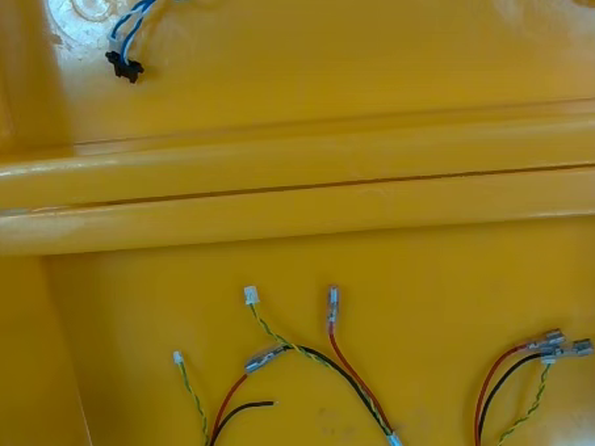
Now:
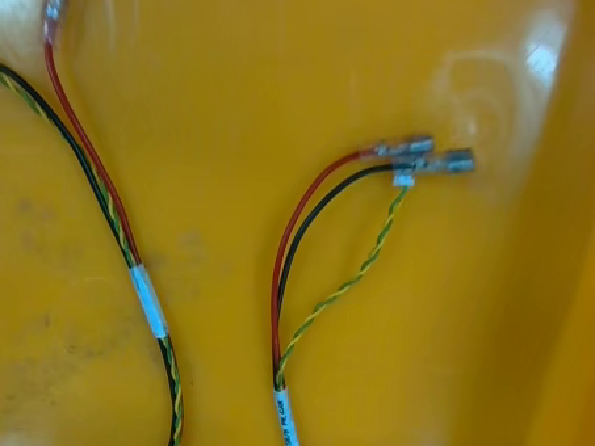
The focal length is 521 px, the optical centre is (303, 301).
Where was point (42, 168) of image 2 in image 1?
[330, 392]
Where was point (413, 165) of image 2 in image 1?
[553, 353]
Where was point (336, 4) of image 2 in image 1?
[490, 274]
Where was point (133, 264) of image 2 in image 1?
[389, 433]
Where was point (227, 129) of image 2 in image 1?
[434, 352]
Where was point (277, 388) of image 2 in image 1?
out of view
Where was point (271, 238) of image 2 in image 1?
[468, 404]
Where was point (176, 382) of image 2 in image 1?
out of view
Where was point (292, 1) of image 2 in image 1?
[463, 279]
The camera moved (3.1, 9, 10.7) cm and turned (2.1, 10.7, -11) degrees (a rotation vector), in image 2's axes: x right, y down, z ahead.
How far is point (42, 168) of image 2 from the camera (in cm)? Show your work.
In image 1: (330, 392)
Lens distortion: small
With the camera's turn undone = (330, 392) rotated by (-2.1, -10.7, 11) degrees = (213, 407)
Parallax in y = 407 − 168 = 239 px
Pixels from centre = 407 − 301 = 106 px
Depth = (focal length × move down − pixels from centre × move ahead) / parallax = (521 × 9 − 106 × 10.7) / 239 = (4689 − 1134.2) / 239 = 3554.8 / 239 = 14.9 cm
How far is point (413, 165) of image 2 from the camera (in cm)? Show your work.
In image 1: (553, 353)
Lens distortion: small
With the camera's turn undone = (553, 353) rotated by (-2.1, -10.7, 11) degrees = (429, 403)
Parallax in y = 403 − 165 = 238 px
Pixels from centre = 403 − 301 = 102 px
Depth = (focal length × move down − pixels from centre × move ahead) / parallax = (521 × 9 − 102 × 10.7) / 238 = (4689 − 1091.4) / 238 = 3597.6 / 238 = 15.1 cm
